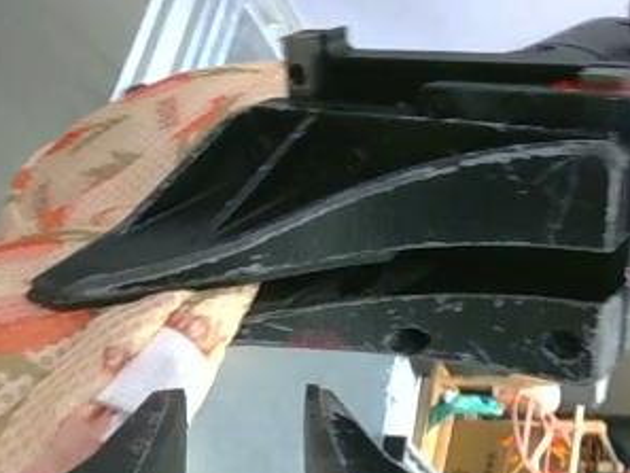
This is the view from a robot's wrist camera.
Q: Give the depth of the spot at pixel (x=554, y=66) relative to the camera.
A. 18.7 centimetres
B. 39.7 centimetres
A: A
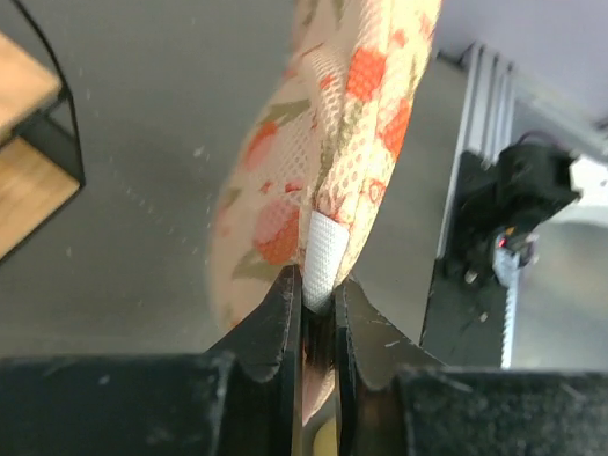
Q: Give the depth of the spot at pixel (x=38, y=140) relative to the camera.
A. 18.1 centimetres
B. 39.3 centimetres
A: B
